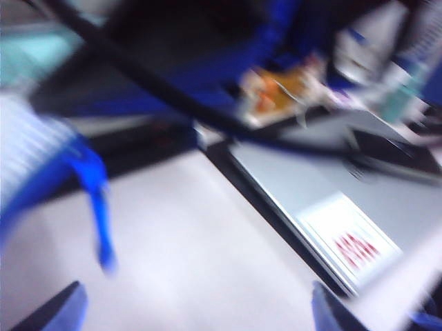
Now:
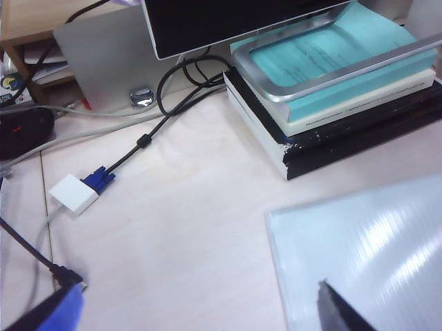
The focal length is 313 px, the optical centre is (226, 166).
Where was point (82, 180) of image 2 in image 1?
out of view
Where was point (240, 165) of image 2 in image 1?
out of view
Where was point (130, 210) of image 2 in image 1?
out of view
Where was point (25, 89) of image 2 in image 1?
out of view
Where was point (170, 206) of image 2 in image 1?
out of view
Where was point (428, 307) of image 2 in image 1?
out of view
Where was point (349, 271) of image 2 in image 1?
out of view
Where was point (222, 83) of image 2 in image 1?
out of view
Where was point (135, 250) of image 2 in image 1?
out of view
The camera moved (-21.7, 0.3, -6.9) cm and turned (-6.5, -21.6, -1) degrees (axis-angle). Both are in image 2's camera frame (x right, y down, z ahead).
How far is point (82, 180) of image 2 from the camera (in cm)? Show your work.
Match in image 1: out of view, so can't triangulate
Estimated depth ≈ 45.0 cm
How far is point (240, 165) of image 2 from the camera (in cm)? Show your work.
Match in image 1: out of view, so can't triangulate
Estimated depth ≈ 46.6 cm
